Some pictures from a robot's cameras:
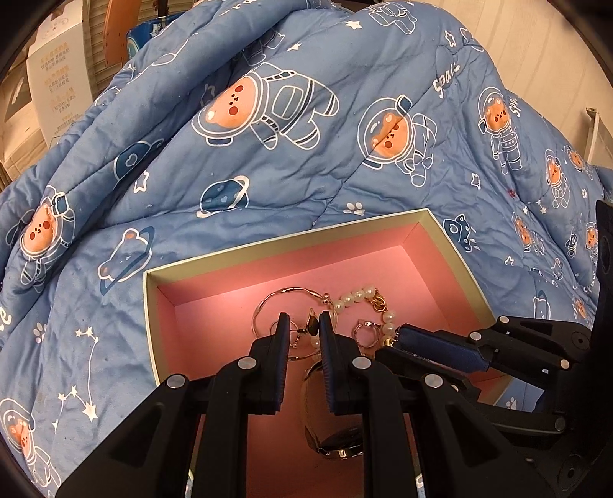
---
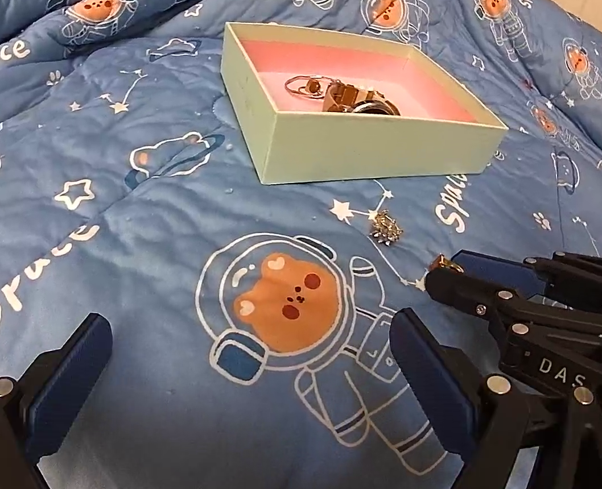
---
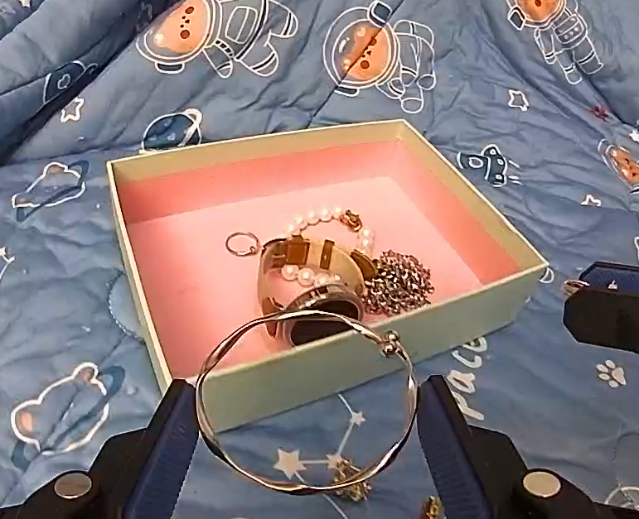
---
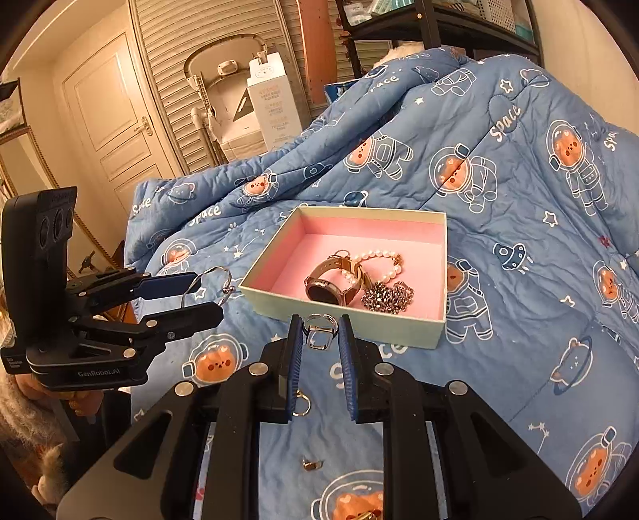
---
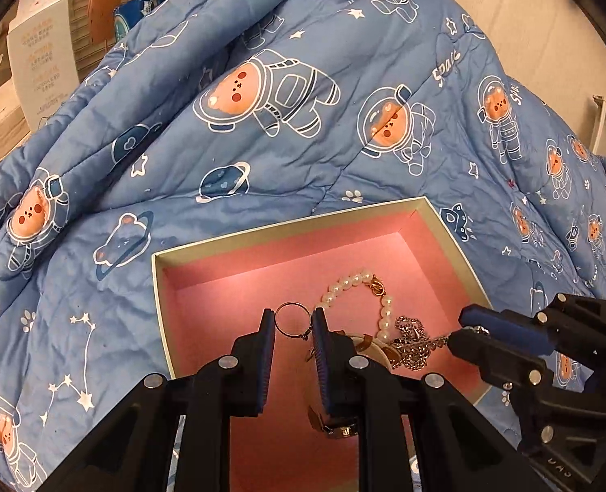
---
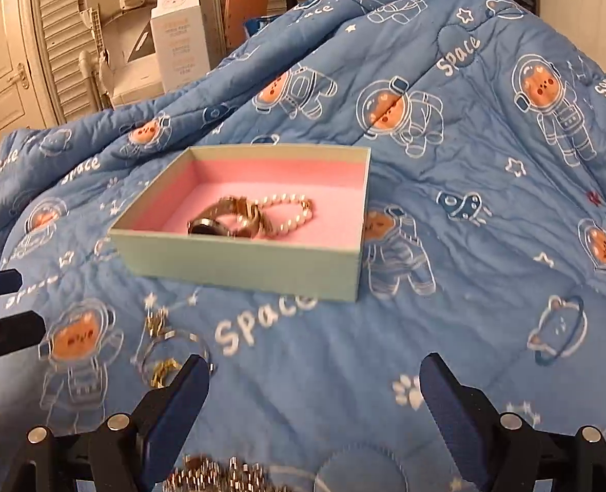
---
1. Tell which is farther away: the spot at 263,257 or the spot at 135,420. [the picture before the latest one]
The spot at 263,257
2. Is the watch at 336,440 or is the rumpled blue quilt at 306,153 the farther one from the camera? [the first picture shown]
The rumpled blue quilt
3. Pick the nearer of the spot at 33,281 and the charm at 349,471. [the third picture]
The charm at 349,471
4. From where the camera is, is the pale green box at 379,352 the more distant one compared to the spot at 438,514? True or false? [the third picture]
True
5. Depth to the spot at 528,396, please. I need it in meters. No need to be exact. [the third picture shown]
Around 0.24 metres
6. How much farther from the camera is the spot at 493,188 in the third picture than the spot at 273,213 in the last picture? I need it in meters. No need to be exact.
0.08 metres
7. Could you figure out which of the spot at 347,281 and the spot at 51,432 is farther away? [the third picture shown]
The spot at 347,281
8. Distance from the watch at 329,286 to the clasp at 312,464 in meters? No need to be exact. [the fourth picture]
Around 0.16 metres
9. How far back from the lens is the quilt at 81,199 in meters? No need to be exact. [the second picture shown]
Around 0.15 metres
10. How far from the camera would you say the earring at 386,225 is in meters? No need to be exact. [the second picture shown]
Around 0.19 metres
